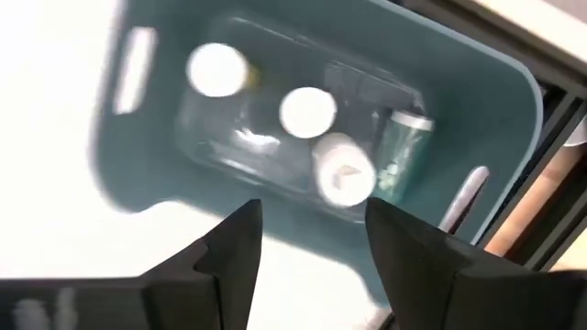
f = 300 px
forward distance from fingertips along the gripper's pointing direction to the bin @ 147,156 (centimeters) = 8
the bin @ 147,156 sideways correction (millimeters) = left by 101
